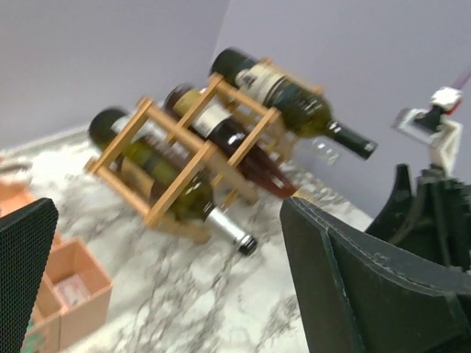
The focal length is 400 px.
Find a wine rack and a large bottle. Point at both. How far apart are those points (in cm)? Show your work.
Wine rack: at (206, 158), depth ≈ 47.5 cm
Large bottle: at (192, 206), depth ≈ 51.0 cm
Offset in the image plane ≈ 6.4 cm
Depth offset = 51.0 - 47.5 = 3.5 cm
Total distance = √(offset in the image plane² + depth offset²) = √(6.4² + 3.5²) = 7.3 cm
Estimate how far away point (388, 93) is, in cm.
77.3
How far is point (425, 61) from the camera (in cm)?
71.4
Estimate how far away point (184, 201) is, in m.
0.509
